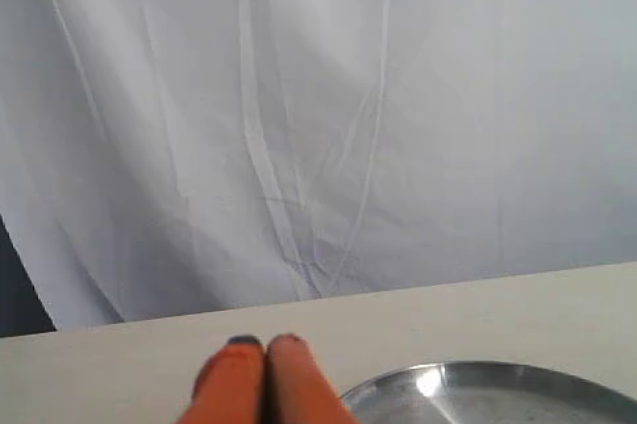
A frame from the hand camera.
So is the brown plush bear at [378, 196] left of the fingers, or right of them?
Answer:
I don't see the brown plush bear anywhere in the frame.
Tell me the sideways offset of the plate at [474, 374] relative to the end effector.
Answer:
168 millimeters to the right, roughly.
